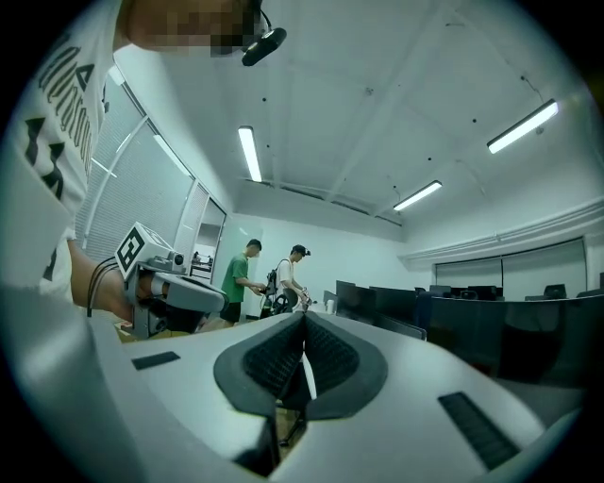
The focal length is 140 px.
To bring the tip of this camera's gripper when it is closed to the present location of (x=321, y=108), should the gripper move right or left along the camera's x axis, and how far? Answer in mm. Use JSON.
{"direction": "right", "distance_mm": 269}

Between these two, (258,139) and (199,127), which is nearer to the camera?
(199,127)

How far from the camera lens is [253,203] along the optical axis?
3490 millimetres

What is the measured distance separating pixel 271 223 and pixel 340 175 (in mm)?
1938

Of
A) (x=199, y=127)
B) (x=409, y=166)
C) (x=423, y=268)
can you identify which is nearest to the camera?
(x=199, y=127)

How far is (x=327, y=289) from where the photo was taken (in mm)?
3252

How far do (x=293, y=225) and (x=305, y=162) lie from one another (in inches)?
59.45

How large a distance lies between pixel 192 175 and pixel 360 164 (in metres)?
3.029

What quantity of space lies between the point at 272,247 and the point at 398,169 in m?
3.256

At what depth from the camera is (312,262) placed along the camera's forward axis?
334.8 cm

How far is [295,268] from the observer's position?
3248 mm

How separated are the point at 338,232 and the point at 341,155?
6.152 feet

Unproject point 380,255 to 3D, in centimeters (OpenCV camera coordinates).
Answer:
(216.1, 39.1, 372.2)

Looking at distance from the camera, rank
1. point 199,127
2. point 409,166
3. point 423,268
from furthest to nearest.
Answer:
point 423,268 → point 409,166 → point 199,127

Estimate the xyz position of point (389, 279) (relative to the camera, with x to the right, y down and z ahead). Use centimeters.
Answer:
(239.1, 107.9, 358.4)

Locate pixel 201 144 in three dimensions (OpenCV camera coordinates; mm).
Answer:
(-1572, -1483, 1659)

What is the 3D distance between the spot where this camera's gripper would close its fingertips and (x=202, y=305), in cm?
12.7

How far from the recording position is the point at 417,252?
3084 mm

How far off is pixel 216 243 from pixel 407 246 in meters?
5.313

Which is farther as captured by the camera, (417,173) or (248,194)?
(248,194)

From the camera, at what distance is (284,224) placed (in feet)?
11.440

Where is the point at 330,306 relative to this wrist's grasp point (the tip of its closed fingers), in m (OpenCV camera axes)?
(0.375, 0.839, 1.736)

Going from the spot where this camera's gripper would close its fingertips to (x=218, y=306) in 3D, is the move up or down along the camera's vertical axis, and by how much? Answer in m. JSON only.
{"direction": "down", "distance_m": 0.030}

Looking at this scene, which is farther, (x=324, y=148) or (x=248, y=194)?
(x=248, y=194)

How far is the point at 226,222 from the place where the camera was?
3.141 metres

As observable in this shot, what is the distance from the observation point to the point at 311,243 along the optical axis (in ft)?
11.372

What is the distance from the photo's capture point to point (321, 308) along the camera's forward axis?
2.073 metres
